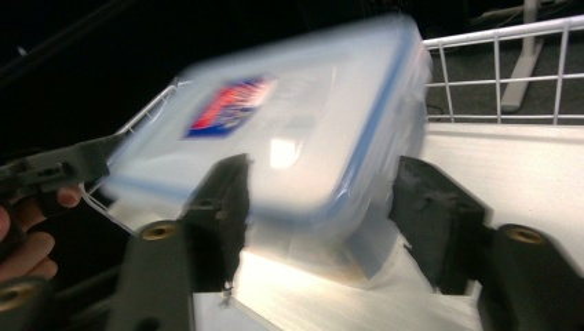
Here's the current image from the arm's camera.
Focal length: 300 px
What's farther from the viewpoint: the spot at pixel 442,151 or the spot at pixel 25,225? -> spot at pixel 442,151
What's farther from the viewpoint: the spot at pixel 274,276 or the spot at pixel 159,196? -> spot at pixel 274,276
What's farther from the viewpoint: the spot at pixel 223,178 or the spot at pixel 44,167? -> spot at pixel 44,167
